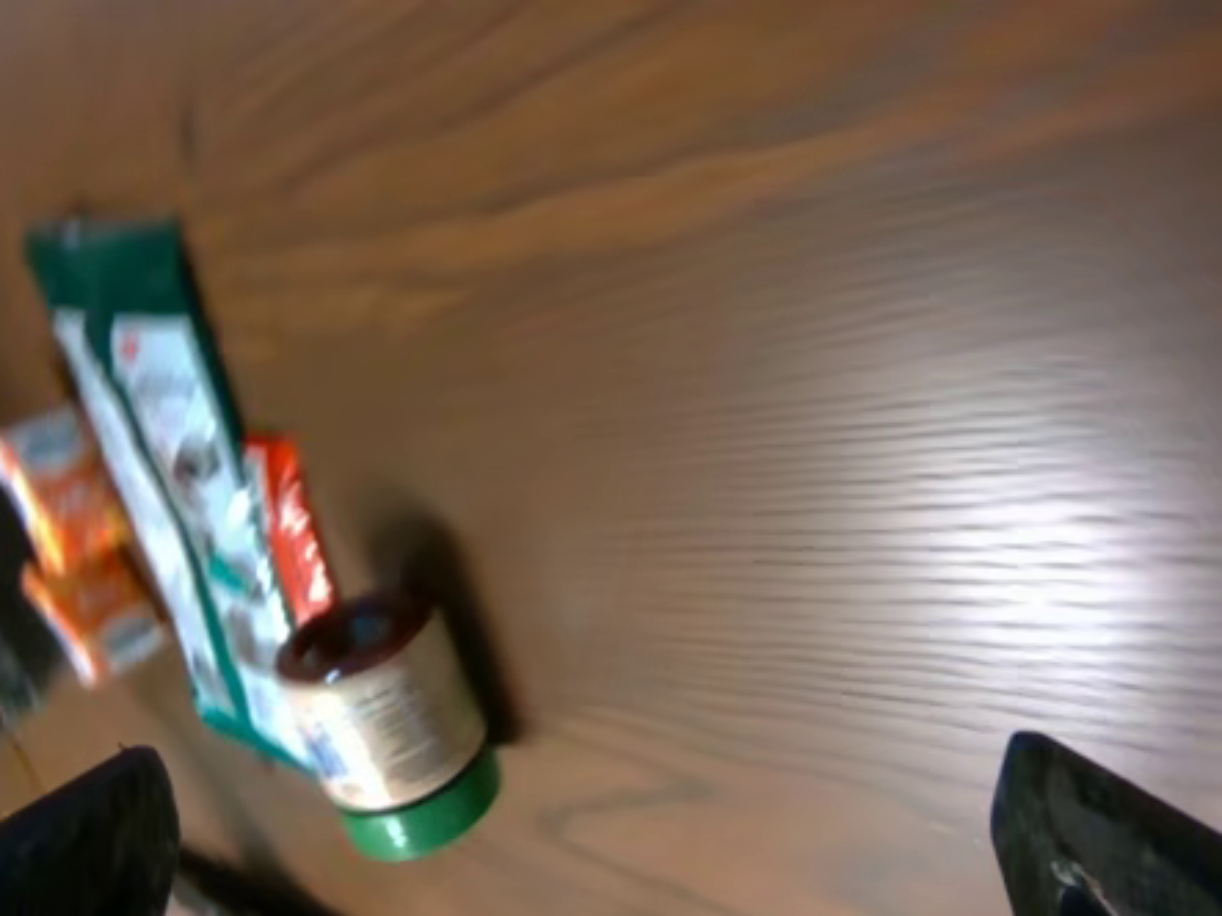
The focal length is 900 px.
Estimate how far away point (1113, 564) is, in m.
0.193
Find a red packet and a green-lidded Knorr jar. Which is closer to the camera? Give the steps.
Red packet: at (274, 456), depth ≈ 37.8 cm
Green-lidded Knorr jar: at (384, 704), depth ≈ 32.4 cm
Comparison: 32.4 < 37.8
Closer: green-lidded Knorr jar
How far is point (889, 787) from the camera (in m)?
0.260
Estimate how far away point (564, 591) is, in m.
0.308
